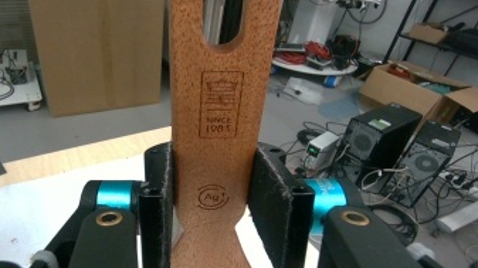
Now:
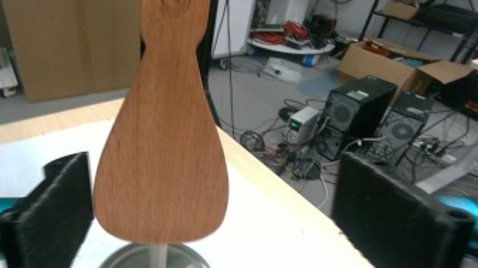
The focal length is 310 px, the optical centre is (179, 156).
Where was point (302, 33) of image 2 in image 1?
[325, 54]
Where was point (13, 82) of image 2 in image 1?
[38, 97]
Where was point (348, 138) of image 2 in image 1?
[367, 167]
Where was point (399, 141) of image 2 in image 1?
[422, 173]
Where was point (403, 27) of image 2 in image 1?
[430, 51]
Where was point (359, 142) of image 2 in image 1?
[379, 172]
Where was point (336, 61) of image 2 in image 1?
[359, 82]
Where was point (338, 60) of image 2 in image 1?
[361, 81]
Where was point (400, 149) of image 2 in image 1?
[423, 182]
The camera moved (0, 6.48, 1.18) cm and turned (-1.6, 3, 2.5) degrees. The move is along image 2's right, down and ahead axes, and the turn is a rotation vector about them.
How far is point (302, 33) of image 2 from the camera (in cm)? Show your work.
Same point in image 1: (325, 54)
Lens distortion: small
Without the rotation = (325, 54) rotated by (1.6, -3, -2.5) degrees = (302, 41)
Disparity in y = 41 − 33 = 8 px, too small to triangulate
Depth ≈ 260.3 cm
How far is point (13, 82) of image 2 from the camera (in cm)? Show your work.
Same point in image 1: (38, 97)
Lens distortion: small
Without the rotation = (38, 97) rotated by (1.6, -3, -2.5) degrees = (14, 93)
Disparity in y = 93 − 82 = 11 px
Pixels from centre = 93 − 156 = -63 px
Depth = (focal length × move down − pixels from centre × move ahead) / disparity = (310 × 6.48 − (-63) × 1.18) / 11 = (2008.8 − (-74.34)) / 11 = 2083.14 / 11 = 189.4 cm
